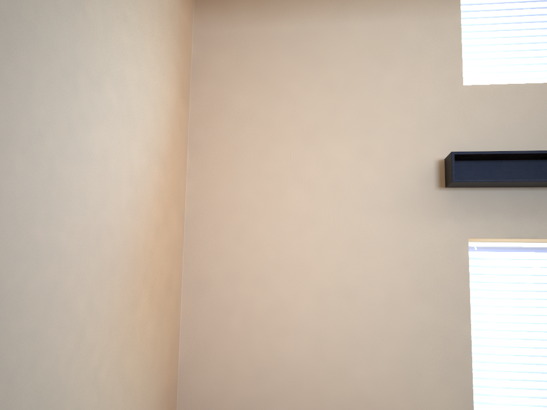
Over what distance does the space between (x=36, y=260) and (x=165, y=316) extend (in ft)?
4.95

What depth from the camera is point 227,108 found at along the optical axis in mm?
3720

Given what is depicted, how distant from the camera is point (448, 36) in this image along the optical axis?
3.58 meters

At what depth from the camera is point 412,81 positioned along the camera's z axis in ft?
11.7

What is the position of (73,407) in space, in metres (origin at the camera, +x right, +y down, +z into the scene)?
(-0.88, 0.84, 2.08)

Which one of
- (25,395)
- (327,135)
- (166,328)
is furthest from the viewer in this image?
(327,135)

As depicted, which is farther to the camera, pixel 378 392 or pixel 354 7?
pixel 354 7

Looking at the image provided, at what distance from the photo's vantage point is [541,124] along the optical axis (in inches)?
134

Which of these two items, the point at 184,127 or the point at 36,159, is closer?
the point at 36,159

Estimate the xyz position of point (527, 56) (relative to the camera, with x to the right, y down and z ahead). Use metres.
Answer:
(2.06, -1.30, 3.83)

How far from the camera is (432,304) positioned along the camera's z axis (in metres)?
3.35

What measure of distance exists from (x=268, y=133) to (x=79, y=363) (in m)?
2.18

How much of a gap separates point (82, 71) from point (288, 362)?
7.68ft

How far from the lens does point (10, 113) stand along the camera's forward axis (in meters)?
1.67

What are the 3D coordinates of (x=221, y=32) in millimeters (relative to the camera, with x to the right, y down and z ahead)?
(-419, -1491, 3810)

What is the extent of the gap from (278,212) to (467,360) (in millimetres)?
1686

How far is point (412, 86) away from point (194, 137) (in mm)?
1713

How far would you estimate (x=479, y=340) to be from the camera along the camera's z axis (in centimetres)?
363

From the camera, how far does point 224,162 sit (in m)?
3.67

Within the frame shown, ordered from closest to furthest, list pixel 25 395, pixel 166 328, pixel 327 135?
1. pixel 25 395
2. pixel 166 328
3. pixel 327 135

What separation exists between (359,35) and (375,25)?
148 millimetres

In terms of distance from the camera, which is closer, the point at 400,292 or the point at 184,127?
the point at 400,292

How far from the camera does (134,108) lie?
8.90 ft
